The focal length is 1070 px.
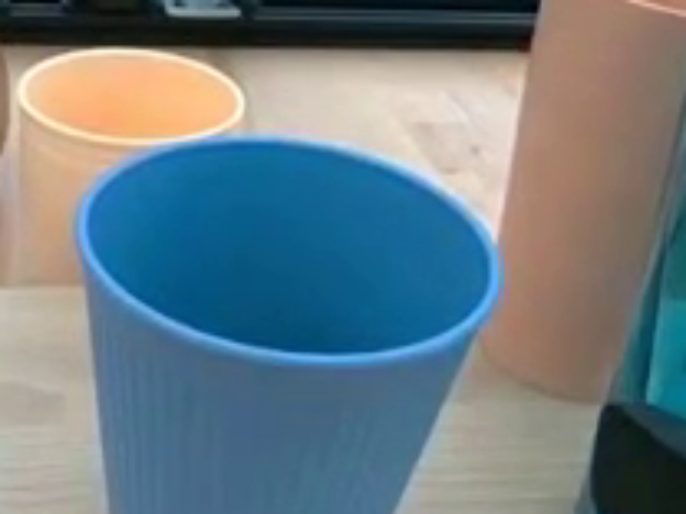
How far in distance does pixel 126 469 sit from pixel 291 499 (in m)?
0.037

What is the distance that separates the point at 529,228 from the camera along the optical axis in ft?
1.123

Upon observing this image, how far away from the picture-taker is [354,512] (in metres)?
0.209

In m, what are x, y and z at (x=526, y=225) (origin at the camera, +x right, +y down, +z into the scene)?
(0.055, -0.010, 0.343)

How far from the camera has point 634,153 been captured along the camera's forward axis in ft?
1.025

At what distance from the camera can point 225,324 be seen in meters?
0.255

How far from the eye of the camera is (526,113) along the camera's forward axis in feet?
1.109

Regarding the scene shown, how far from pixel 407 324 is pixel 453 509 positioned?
0.090m

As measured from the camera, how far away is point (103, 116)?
0.422 metres

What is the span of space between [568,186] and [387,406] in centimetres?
15.6

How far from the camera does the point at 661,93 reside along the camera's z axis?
0.301 m

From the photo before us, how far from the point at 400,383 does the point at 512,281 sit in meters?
0.175

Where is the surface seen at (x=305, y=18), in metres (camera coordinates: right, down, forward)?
(-0.027, -0.156, 0.704)

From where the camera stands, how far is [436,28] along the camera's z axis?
2.422 feet

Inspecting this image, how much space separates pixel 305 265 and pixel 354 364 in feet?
0.246

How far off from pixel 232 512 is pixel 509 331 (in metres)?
0.177

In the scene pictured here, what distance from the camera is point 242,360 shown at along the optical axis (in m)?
0.175

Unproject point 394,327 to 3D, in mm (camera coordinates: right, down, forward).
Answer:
(10, 16, 240)
